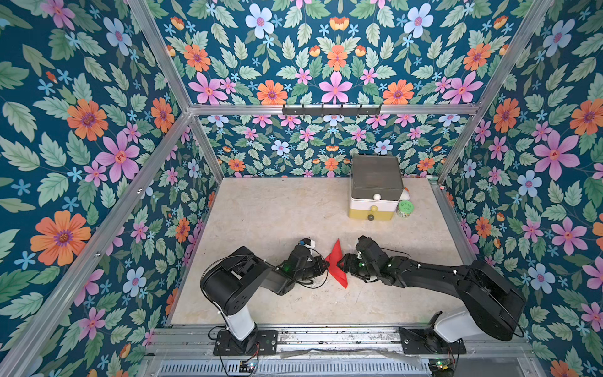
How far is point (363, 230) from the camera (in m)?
1.027
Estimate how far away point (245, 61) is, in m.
0.810
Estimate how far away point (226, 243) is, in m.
0.988
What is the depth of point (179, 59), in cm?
81.4
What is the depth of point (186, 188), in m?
0.974
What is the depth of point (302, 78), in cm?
86.4
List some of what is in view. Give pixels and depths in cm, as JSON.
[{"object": "white orange object behind cabinet", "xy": [405, 195], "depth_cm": 109.5}, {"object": "small three-drawer cabinet", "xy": [376, 185], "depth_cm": 91.8}, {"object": "black hook rail", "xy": [303, 111], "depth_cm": 94.6}, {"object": "green lidded jar", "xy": [405, 208], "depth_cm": 104.5}]
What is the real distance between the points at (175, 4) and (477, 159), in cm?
123.1
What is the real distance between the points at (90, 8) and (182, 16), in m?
0.227
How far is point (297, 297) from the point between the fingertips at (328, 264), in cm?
17.0
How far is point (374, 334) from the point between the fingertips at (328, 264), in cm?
28.3
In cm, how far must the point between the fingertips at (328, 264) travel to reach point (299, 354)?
31.6
